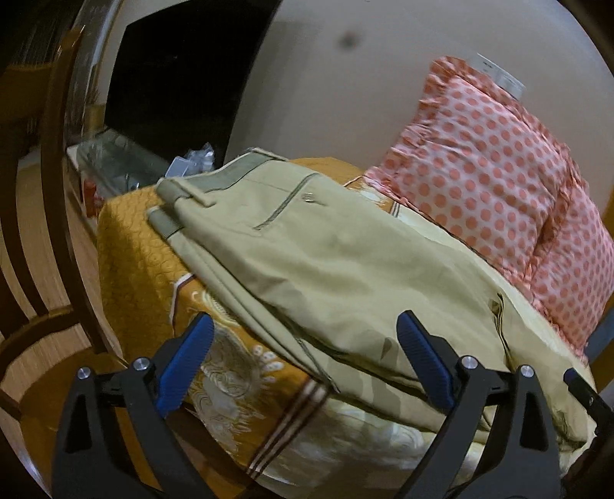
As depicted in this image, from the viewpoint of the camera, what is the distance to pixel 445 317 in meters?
0.18

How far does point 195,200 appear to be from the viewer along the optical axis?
0.17m

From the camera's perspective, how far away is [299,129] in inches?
26.22

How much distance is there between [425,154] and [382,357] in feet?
1.58

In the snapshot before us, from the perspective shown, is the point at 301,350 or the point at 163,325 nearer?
the point at 301,350

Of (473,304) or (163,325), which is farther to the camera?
(473,304)

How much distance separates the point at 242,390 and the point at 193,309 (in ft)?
0.19

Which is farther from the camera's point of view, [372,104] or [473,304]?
[372,104]

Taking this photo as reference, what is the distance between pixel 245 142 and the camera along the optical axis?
762 mm

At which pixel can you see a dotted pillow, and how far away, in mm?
(484, 172), 391 mm

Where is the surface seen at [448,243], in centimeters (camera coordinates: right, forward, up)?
(26.9, 38.8, 1.4)

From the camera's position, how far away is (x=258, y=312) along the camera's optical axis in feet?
0.42

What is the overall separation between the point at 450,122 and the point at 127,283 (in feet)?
2.10

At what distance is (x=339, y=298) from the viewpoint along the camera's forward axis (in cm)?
15.4

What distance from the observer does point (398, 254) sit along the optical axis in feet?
0.66

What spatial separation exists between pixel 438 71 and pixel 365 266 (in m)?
0.61

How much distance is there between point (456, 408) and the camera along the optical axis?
4.4 cm

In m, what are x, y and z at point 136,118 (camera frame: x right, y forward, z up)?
(-0.748, 0.710, 0.588)
